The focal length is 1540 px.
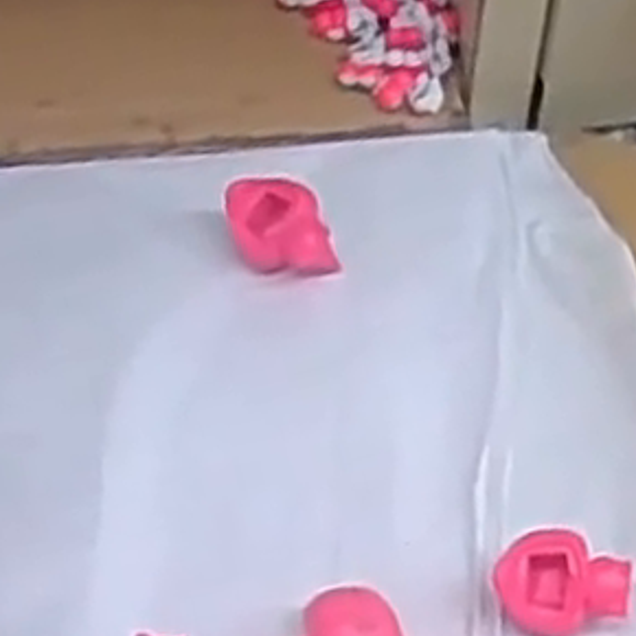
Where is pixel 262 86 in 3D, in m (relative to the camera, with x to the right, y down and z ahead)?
(-0.018, -0.074, 0.507)

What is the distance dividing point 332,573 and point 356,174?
0.136 m

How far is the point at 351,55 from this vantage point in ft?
1.677

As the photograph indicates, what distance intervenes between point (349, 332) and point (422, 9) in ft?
0.415

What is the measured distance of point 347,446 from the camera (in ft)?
1.383

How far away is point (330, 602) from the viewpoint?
37.3 cm

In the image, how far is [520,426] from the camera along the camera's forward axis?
0.422 m

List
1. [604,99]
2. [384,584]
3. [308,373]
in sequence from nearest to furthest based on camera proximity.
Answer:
[384,584] → [308,373] → [604,99]

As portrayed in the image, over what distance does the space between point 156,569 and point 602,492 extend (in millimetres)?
119

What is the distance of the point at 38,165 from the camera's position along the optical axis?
1.595ft

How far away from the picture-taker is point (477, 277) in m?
0.453

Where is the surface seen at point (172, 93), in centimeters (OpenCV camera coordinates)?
(-4.7, -7.2, 50.6)

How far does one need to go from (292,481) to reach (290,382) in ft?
0.106

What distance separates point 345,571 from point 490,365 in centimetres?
7.6

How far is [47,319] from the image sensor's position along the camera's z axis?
1.444 feet

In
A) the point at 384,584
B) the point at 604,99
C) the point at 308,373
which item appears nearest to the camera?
the point at 384,584

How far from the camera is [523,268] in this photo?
1.492 feet

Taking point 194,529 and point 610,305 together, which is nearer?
point 194,529

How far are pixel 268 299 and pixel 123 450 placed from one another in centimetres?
6.6

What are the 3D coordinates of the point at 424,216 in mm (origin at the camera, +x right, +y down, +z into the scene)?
(31, -30, 468)

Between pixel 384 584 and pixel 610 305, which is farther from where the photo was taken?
pixel 610 305

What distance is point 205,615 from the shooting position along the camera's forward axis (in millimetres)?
388
